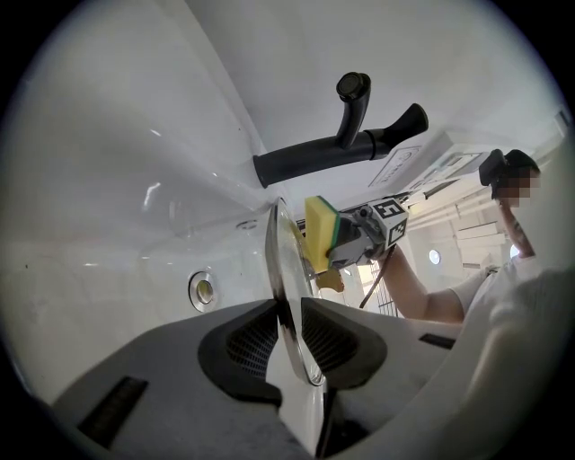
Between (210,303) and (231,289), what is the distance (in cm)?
5.1

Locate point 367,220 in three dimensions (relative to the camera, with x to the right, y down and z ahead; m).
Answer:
(0.178, -0.022, 0.267)

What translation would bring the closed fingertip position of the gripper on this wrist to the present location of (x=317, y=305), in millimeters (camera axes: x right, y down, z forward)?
(15, 0, -23)

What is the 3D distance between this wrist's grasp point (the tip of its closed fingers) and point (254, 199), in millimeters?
95

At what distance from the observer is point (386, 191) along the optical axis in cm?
60.1

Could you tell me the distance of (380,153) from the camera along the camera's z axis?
0.14m

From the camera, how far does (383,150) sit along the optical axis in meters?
0.13

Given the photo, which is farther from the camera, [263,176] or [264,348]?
[263,176]

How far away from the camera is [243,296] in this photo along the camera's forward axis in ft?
0.79

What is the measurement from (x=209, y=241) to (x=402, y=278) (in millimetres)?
414

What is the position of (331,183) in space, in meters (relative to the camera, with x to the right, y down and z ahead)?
(0.152, -0.155, 0.421)

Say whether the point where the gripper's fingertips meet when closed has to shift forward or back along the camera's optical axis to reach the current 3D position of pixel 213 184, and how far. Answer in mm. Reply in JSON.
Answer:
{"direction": "back", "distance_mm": 35}

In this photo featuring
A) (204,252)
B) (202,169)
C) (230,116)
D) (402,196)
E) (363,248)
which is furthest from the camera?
(402,196)

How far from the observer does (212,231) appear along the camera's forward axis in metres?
0.13

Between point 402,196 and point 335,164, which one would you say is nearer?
point 335,164

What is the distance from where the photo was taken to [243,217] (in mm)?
136

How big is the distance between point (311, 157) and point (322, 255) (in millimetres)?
171

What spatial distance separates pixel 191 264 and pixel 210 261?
0.04 meters

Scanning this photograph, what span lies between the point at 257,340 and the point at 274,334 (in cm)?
2.5

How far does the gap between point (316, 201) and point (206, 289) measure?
0.726ft

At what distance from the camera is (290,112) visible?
15.5 centimetres

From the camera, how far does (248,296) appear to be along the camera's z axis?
255 mm

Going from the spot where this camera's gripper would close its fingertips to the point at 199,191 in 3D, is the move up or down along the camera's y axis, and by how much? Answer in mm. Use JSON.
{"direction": "up", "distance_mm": 77}

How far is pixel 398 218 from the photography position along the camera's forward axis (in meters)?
0.22

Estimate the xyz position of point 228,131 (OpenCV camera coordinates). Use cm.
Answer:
(-4.6, -8.1, 9.2)

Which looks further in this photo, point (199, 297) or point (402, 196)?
point (402, 196)

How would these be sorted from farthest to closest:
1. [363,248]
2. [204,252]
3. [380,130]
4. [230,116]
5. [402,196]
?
[402,196]
[363,248]
[204,252]
[380,130]
[230,116]
